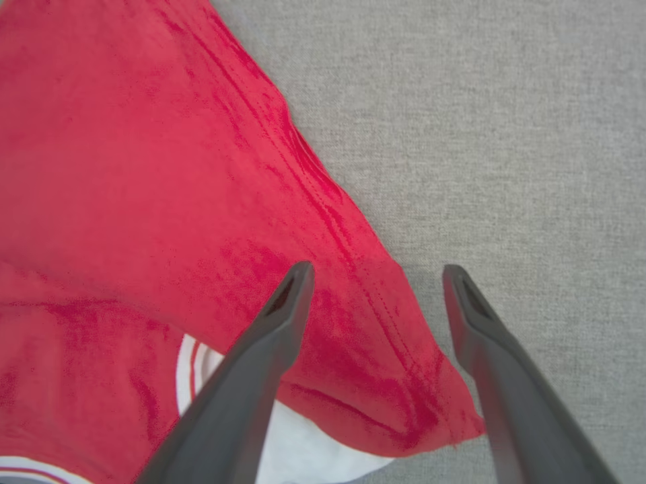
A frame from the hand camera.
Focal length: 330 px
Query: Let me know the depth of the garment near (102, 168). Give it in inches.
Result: Estimated at 6.6 inches.
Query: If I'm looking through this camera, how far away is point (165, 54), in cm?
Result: 16.4 centimetres or so.
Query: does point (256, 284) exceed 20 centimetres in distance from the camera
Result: No.
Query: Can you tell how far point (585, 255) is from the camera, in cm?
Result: I'd say 13.5 centimetres.
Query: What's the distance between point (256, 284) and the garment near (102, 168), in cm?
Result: The distance is about 9.3 centimetres.
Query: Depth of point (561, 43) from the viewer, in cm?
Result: Close to 14.0 centimetres.
